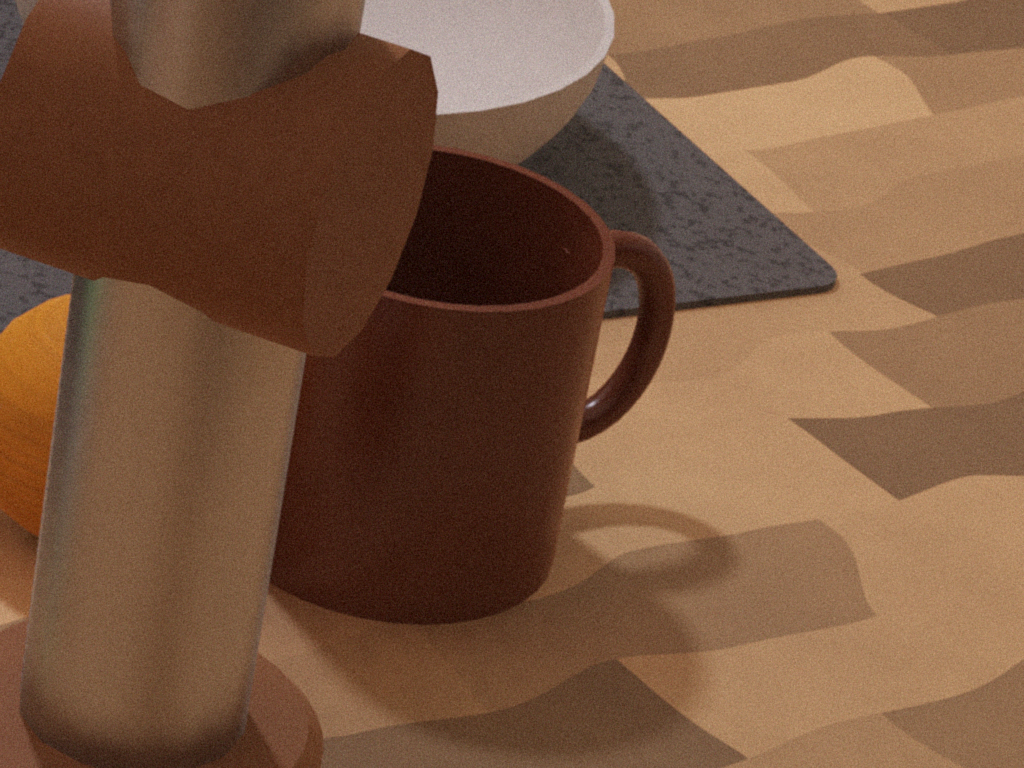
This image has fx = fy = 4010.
Let me know the depth of the mug at (464,402). -> 98.4 cm
Let me know the depth of point (279,536). -> 101.3 cm
Let me know the depth of point (580,50). -> 123.1 cm
Let me know the depth of point (266,232). -> 79.7 cm
Let me know the depth of point (518,597). -> 103.0 cm
Let me know the depth of point (544,167). -> 125.0 cm
Is point (120,386) or point (471,523) the nearer one? -> point (120,386)
